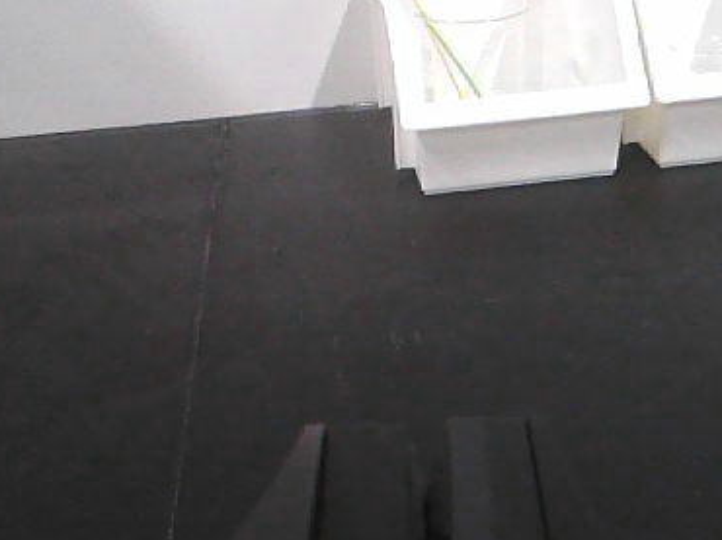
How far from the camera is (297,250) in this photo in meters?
0.575

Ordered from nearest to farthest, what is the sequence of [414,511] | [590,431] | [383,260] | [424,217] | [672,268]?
[414,511]
[590,431]
[672,268]
[383,260]
[424,217]

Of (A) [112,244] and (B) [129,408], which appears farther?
(A) [112,244]

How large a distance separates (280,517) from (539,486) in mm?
26

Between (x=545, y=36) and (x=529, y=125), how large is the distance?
177mm

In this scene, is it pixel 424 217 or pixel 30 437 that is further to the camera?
pixel 424 217

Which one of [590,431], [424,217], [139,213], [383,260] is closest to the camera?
[590,431]

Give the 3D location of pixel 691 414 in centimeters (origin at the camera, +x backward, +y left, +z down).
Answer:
(-40.1, -14.0, 6.1)

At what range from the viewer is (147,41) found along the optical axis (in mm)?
781

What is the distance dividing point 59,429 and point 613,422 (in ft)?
0.795

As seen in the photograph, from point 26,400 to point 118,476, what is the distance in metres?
0.082

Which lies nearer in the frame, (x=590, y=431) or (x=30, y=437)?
(x=590, y=431)

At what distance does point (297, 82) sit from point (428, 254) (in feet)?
1.002

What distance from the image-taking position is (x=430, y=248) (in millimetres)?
561

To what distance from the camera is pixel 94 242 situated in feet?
2.001

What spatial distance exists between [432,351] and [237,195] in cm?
24.4

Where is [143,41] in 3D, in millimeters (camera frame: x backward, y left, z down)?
(-781, 173, -183)

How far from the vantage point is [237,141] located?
74.9 centimetres

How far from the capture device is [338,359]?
46.7 centimetres

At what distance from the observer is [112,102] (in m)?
0.802

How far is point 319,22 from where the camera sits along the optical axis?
78.3cm

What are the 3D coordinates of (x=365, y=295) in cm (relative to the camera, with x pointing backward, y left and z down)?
(-51.9, -0.3, 1.4)

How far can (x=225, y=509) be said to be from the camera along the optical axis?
14.98 inches
